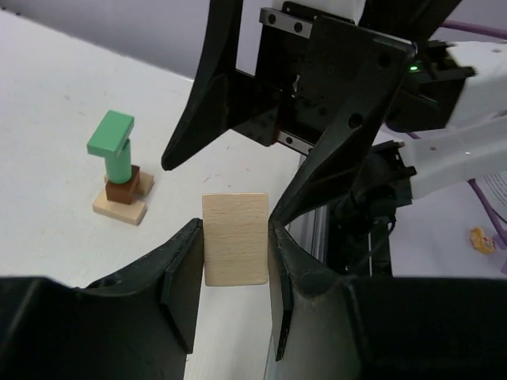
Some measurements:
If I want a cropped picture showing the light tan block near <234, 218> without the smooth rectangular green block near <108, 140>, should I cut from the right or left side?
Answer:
left
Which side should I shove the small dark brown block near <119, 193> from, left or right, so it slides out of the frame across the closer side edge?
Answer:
right
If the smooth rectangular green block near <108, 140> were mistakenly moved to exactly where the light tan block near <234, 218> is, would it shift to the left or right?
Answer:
right
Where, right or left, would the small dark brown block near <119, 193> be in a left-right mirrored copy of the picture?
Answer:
right
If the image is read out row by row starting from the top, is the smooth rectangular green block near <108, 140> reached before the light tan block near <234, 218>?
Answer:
yes
